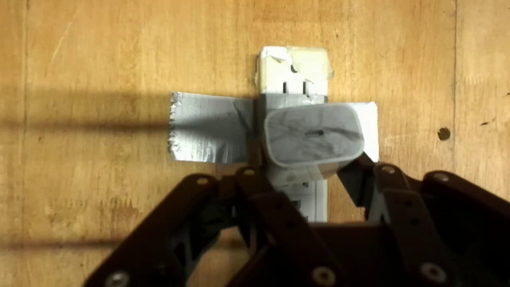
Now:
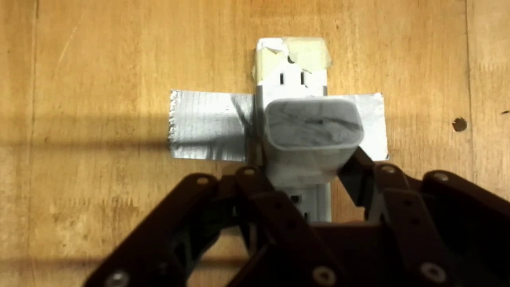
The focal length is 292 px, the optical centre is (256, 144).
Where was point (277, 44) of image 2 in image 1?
[281, 53]
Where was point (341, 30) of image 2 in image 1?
[340, 38]
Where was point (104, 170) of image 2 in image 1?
[102, 171]
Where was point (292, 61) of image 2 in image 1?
[295, 71]
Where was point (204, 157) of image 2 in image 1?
[204, 159]
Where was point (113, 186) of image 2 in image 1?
[111, 188]
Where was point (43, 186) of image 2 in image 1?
[37, 187]
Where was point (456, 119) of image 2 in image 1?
[441, 129]
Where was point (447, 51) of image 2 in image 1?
[437, 64]
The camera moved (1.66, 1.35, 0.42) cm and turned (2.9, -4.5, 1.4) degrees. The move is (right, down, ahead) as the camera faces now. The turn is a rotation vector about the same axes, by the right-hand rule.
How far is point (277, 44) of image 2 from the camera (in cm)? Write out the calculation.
In image 1: (281, 53)
Lens distortion: small
Without the rotation = (281, 53) rotated by (-2.9, 4.5, -1.4) degrees = (302, 67)
Disparity in x = 302 - 277 = 25 px
Pixels from centre = 302 - 256 = 46 px
Depth = (focal length × move right - pixels from centre × move ahead) / disparity = (292 × 1.66 - 46 × 0.42) / 25 = (484.72 - 19.32) / 25 = 465.4 / 25 = 18.6 cm
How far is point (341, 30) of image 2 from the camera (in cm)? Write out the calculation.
In image 1: (340, 38)
Lens distortion: small
Without the rotation = (340, 38) rotated by (-2.9, 4.5, -1.4) degrees = (361, 50)
Disparity in x = 361 - 341 = 20 px
Pixels from centre = 361 - 256 = 105 px
Depth = (focal length × move right - pixels from centre × move ahead) / disparity = (292 × 1.66 - 105 × 0.42) / 20 = (484.72 - 44.1) / 20 = 440.62 / 20 = 22.0 cm
